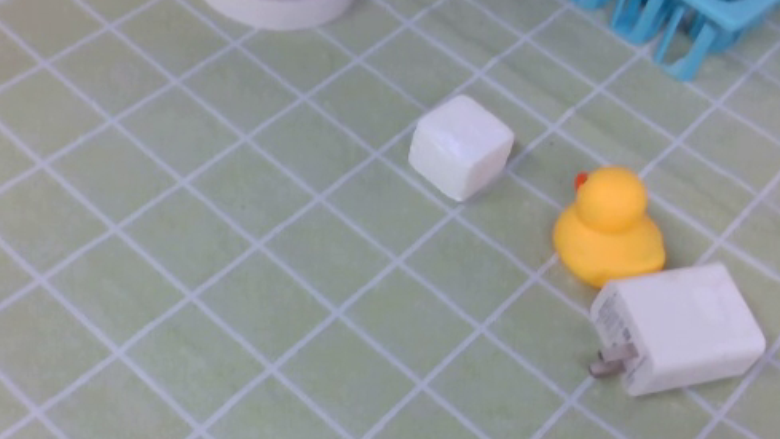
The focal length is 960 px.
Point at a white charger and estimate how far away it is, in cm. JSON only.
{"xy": [677, 329], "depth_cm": 39.9}
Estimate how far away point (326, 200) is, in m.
0.457
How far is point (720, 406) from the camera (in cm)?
41.8
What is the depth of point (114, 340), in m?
0.405
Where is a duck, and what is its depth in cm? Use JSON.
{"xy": [606, 238], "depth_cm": 42.8}
